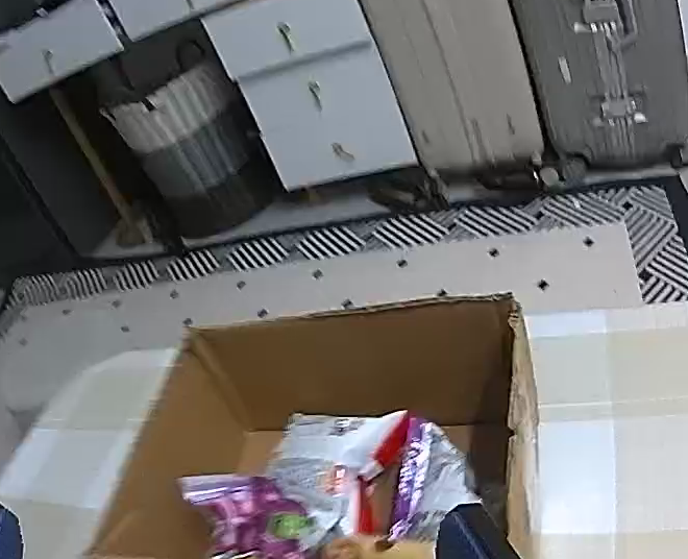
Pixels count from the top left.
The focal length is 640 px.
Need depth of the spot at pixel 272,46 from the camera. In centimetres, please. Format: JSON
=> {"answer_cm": 158.2}
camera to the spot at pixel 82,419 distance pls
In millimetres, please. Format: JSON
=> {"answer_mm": 555}
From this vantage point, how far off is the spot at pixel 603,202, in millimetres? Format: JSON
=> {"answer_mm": 1438}
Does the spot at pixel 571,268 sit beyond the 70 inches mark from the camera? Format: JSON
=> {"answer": false}
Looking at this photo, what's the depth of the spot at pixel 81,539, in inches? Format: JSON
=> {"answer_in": 17.0}
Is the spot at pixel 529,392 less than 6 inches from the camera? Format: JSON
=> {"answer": false}
